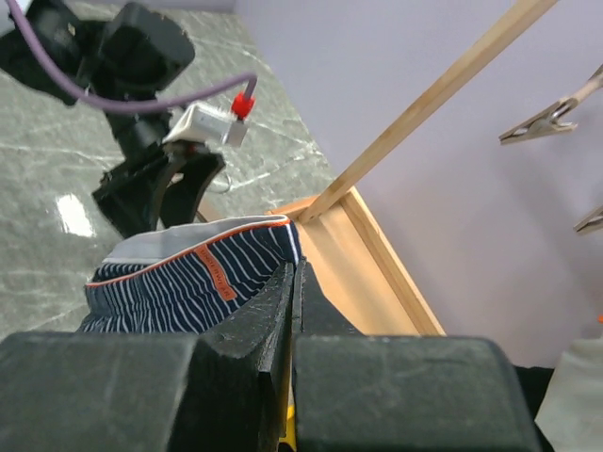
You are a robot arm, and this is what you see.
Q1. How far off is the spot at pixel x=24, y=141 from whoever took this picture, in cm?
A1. 55.7 cm

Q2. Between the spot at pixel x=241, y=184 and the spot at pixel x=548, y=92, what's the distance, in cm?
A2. 52.6 cm

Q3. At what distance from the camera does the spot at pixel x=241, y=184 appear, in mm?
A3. 719 mm

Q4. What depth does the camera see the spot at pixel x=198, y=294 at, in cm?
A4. 19.8 cm

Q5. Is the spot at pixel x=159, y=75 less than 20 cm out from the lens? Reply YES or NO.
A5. NO

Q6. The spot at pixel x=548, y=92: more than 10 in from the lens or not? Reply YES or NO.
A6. YES

